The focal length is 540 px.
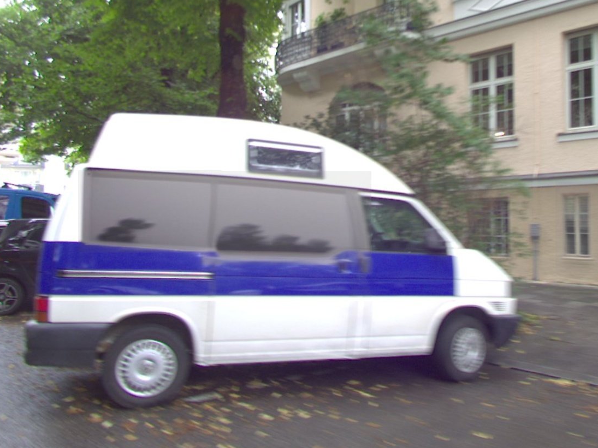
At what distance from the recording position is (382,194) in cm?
514

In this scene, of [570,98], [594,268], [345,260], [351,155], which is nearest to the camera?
[345,260]

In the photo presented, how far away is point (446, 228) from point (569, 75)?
9141mm

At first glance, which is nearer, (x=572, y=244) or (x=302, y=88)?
(x=572, y=244)

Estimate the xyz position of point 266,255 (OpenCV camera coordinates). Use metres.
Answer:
(-0.26, 0.25, 4.67)

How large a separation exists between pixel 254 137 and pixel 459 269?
2301mm

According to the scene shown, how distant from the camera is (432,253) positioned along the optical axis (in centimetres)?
513

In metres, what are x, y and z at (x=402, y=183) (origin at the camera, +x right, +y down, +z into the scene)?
(1.01, -0.39, 5.24)

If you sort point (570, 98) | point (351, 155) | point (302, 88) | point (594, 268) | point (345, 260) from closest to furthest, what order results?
1. point (345, 260)
2. point (351, 155)
3. point (594, 268)
4. point (570, 98)
5. point (302, 88)

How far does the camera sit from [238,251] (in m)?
4.62

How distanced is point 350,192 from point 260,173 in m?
0.85

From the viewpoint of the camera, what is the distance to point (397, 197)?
17.0 ft

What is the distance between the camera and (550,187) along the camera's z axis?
12135mm

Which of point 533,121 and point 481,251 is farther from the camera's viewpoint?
point 533,121

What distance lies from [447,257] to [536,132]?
8.79 meters

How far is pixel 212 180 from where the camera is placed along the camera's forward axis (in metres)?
4.73

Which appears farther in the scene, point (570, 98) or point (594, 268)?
point (570, 98)

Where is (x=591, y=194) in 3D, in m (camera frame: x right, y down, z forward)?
(6.55, -0.63, 11.50)

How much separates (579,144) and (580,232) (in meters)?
1.96

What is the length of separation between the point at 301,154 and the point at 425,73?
1918mm

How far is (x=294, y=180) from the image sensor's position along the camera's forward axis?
193 inches

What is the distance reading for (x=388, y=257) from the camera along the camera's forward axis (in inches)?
196

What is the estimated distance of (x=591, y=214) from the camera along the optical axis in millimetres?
11619
